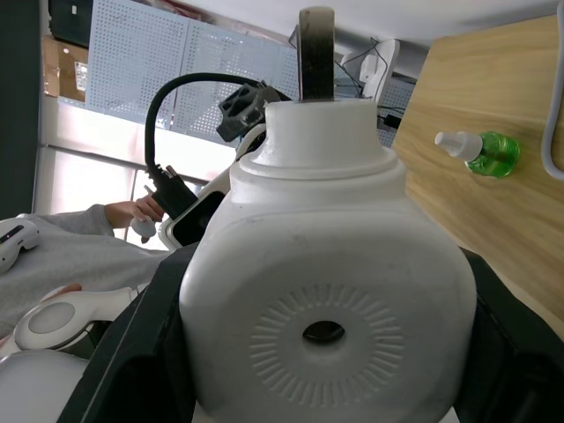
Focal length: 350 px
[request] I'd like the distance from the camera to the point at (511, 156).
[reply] 34.2 centimetres.
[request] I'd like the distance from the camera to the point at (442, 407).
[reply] 6.8 centimetres.
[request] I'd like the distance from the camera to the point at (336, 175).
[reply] 6.3 centimetres.
